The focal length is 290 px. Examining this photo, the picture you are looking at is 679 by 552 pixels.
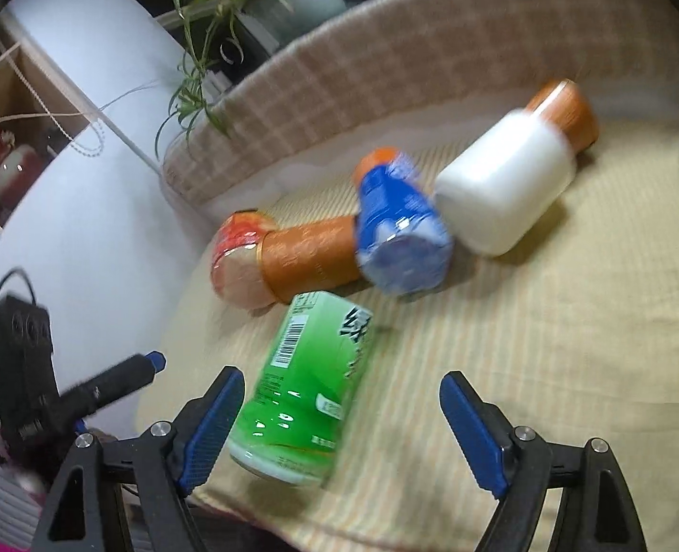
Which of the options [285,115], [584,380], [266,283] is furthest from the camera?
[285,115]

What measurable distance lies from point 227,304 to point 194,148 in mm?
293

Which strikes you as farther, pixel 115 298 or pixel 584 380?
pixel 115 298

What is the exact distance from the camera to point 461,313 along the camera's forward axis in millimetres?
189

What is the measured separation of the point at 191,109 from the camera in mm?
335

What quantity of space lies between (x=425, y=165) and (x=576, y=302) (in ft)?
0.75

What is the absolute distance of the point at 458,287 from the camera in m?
0.20

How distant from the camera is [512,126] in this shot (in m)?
0.16

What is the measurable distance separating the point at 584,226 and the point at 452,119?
201 millimetres

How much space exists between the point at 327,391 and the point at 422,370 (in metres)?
0.06

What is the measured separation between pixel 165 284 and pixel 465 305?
1.853 feet

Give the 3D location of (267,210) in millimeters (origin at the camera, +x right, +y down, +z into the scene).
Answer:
(-125, -115, 498)

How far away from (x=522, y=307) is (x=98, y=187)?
2.168 feet

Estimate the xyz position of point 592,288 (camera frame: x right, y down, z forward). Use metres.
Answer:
(0.165, 0.006, 0.139)

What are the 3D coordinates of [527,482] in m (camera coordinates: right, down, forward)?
(0.046, 0.050, 0.047)

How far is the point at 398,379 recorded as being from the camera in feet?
0.61

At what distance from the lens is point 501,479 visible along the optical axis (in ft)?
0.18

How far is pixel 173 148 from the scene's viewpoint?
453 mm

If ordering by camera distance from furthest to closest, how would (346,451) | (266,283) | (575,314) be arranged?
1. (266,283)
2. (346,451)
3. (575,314)

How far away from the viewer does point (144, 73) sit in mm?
447

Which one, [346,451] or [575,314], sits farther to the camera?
[346,451]

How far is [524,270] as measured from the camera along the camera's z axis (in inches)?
7.02

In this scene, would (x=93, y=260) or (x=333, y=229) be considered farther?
(x=93, y=260)
